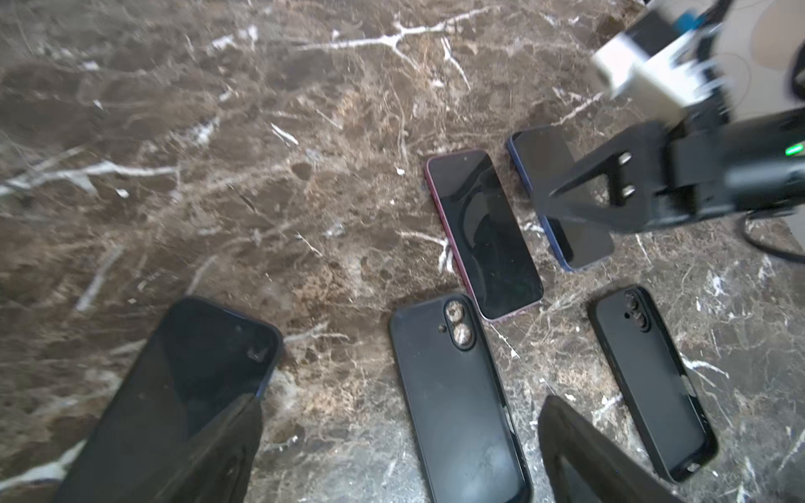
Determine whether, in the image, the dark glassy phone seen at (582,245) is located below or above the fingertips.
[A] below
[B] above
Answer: B
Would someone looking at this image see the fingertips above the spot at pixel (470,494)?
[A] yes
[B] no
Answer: A
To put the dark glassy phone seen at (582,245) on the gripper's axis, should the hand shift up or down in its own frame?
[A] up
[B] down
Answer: B
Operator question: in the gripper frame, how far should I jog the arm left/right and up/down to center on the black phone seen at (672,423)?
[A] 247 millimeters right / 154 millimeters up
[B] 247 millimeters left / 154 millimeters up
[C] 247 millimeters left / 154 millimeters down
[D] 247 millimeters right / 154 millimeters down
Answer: D
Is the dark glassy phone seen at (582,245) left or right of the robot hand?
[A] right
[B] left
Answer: A
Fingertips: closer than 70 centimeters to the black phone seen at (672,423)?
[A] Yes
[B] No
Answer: A
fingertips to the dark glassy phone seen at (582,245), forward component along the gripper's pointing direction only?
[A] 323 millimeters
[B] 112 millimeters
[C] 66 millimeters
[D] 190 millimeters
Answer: D
